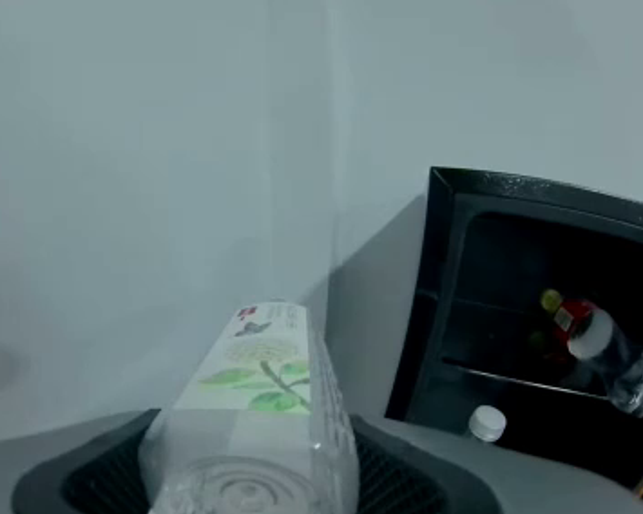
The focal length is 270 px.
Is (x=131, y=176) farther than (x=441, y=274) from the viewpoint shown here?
Yes

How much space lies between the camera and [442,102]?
50.6 centimetres

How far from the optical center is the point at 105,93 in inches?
9.70

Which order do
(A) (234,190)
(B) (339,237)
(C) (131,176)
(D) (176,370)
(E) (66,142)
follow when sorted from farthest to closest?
(B) (339,237) > (A) (234,190) > (D) (176,370) > (C) (131,176) > (E) (66,142)

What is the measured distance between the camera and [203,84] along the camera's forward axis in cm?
39.5

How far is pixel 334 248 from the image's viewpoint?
60.4 cm

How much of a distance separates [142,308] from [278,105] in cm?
49.5

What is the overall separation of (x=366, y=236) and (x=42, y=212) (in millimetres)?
570

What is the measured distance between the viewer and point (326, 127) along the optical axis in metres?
0.54

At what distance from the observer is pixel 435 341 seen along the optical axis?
0.25 metres

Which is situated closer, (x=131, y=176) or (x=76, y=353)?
(x=76, y=353)

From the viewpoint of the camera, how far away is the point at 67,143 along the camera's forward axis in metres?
0.21

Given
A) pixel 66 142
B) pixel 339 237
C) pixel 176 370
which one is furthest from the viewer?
pixel 339 237

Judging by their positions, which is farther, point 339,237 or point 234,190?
point 339,237

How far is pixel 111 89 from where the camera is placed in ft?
0.83

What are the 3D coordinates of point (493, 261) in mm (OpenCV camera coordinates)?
(154, 2, 236)

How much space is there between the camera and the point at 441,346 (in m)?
0.25

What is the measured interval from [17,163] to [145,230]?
0.19m

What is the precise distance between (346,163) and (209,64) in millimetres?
332

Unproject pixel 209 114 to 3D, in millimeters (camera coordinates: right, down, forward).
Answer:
(-181, -250, 418)

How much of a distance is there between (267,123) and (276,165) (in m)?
0.10

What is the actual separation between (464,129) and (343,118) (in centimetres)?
23.9

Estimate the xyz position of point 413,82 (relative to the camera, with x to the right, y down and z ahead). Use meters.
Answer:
(0.196, -0.348, 0.514)
